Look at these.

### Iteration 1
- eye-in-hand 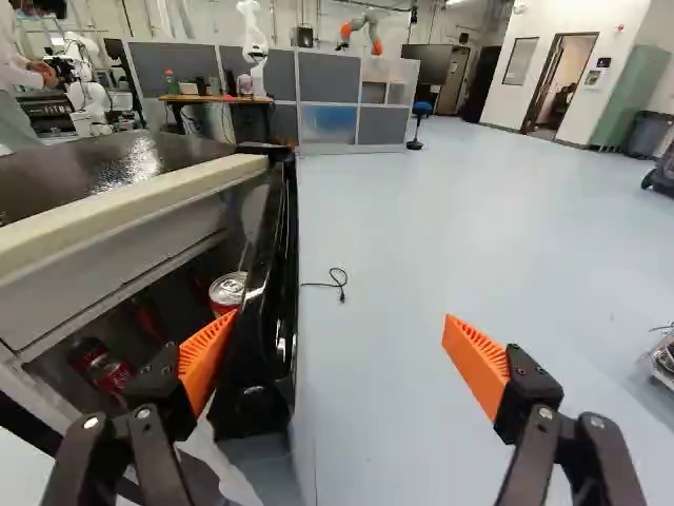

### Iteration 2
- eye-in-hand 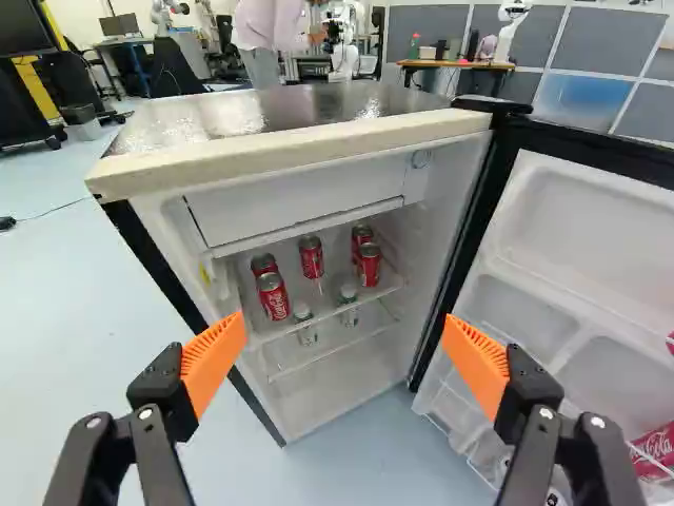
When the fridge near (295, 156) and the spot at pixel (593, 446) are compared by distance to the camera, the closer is the spot at pixel (593, 446).
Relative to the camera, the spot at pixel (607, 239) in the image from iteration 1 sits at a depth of 7 ft.
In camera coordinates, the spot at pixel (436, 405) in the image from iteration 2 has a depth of 2 ft.
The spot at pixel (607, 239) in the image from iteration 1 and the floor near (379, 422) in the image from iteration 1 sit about 8 ft from each other.
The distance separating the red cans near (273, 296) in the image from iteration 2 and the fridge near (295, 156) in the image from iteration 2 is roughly 1 ft.
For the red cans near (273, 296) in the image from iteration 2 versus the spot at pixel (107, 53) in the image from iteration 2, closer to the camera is the red cans near (273, 296) in the image from iteration 2.
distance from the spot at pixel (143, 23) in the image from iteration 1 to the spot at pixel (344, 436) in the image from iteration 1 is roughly 29 ft
